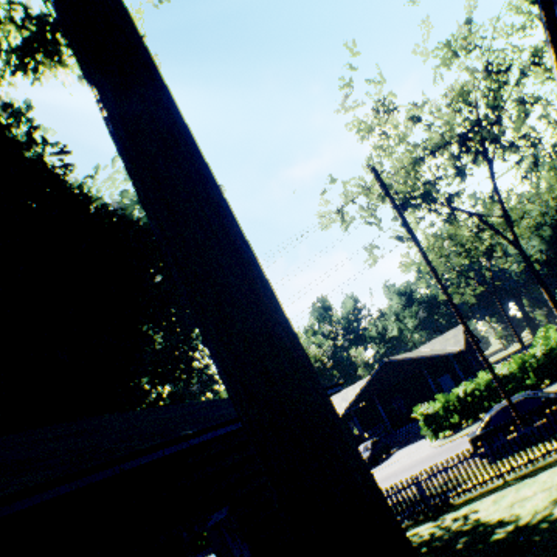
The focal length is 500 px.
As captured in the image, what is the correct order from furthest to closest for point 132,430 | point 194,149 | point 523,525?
point 523,525
point 132,430
point 194,149

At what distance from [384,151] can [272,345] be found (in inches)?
1143

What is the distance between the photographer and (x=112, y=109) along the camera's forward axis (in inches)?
197

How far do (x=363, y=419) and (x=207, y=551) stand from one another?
17.7m

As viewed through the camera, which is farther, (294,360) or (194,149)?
(194,149)

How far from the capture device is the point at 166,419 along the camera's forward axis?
7719mm

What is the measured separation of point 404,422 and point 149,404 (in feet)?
86.4

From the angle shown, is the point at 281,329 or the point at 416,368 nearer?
the point at 281,329

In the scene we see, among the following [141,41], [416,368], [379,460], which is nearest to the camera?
[141,41]

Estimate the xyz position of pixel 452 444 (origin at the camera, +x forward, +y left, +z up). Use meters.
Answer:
(25.76, -9.45, -9.05)

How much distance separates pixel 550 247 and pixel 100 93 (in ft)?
216

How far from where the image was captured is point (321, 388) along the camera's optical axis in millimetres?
4518

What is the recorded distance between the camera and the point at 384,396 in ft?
151

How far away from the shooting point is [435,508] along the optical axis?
15.3 metres

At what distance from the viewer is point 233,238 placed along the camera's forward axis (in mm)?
4711

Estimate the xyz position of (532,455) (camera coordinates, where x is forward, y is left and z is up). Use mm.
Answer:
(13829, -7605, -5316)

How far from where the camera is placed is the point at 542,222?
6202 cm

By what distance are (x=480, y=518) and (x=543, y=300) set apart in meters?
67.7

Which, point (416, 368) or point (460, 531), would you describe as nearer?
point (460, 531)

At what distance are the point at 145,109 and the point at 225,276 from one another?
5.96 feet

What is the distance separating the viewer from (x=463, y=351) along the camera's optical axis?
43.6 m

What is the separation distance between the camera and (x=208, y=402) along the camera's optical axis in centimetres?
996

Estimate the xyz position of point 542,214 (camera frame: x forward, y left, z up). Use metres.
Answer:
(59.88, -34.05, 8.20)
